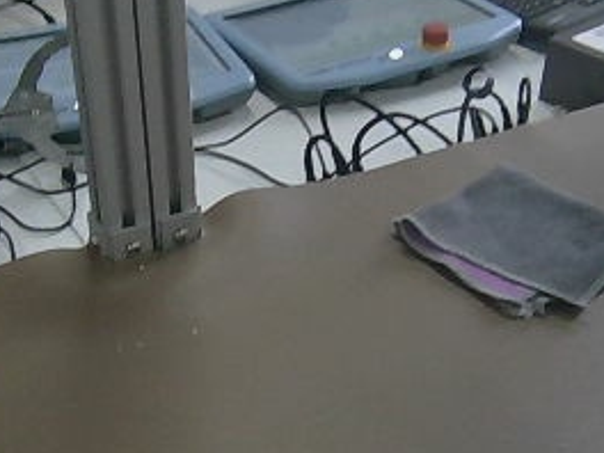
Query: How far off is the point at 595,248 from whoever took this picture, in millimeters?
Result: The point at 595,248 sits about 692mm away.
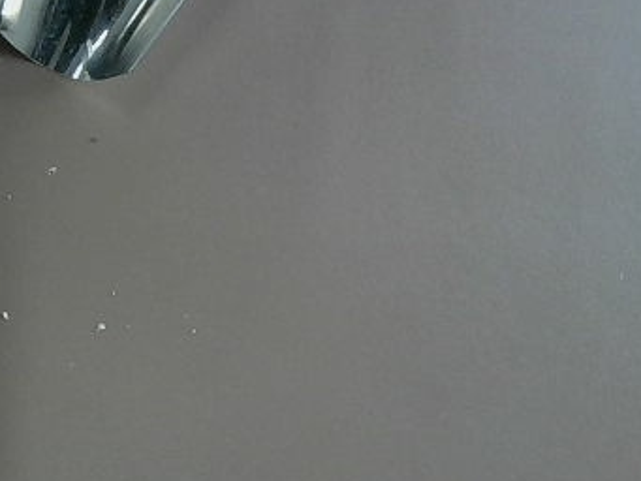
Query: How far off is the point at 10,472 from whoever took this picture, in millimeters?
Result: The point at 10,472 sits about 351mm away.
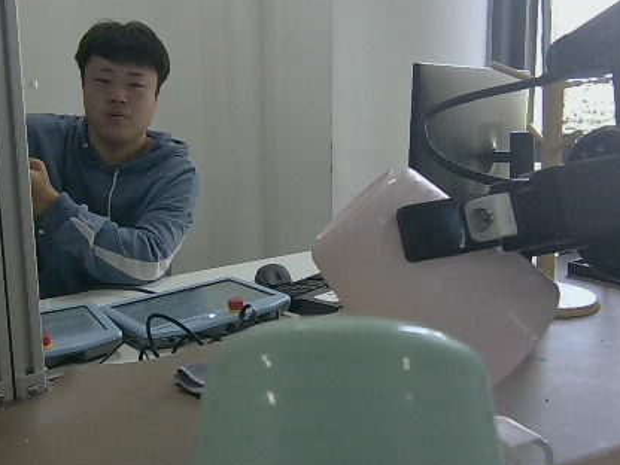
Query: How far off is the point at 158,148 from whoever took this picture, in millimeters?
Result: The point at 158,148 sits about 1583mm away.
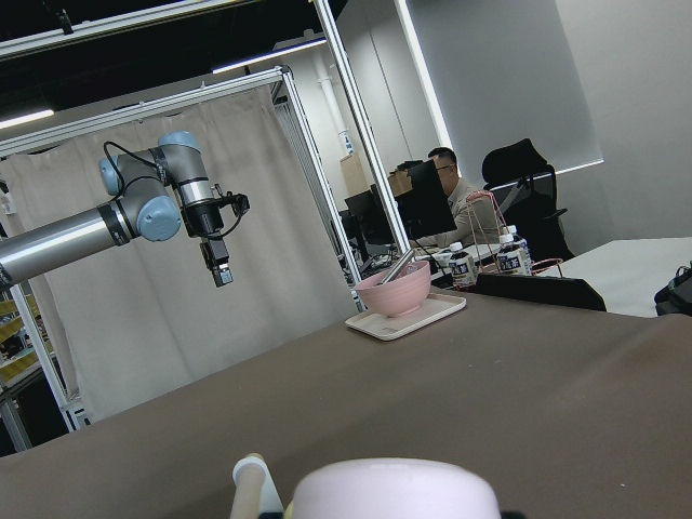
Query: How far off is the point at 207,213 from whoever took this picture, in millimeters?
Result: The point at 207,213 sits about 969mm away.
